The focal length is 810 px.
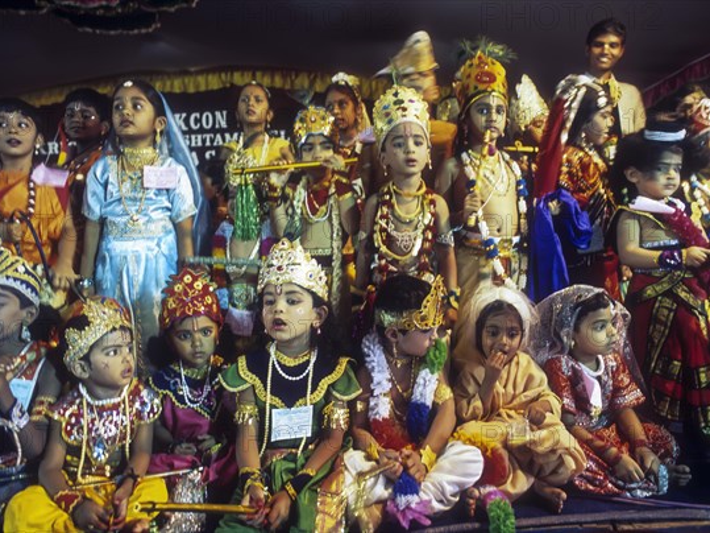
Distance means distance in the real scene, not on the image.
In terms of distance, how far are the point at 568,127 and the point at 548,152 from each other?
0.45 feet

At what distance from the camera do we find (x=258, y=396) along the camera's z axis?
10.0 ft

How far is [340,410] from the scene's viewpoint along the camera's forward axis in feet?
9.98

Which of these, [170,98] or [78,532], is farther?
[170,98]

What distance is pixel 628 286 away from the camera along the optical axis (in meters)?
3.43

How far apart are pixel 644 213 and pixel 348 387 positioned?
4.70 feet

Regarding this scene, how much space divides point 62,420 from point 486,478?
1.61 meters

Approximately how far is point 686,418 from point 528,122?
139 centimetres

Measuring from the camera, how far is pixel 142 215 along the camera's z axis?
10.6ft

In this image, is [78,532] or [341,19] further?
[341,19]

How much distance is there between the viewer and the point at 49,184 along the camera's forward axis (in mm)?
3327

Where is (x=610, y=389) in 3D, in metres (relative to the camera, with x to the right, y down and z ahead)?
(1.02, 0.49, 3.26)

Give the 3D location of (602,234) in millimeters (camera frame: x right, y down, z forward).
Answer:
(1038, -135, 3410)

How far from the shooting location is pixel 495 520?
2943 millimetres

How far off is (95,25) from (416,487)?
2.27 meters

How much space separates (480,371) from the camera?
3.20 m

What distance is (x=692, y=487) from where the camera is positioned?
326cm

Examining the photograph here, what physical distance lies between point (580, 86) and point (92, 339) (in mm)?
2224

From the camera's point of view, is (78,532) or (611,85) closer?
(78,532)

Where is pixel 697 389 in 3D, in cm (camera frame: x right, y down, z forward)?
(141, 51, 335)

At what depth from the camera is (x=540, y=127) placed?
343 cm
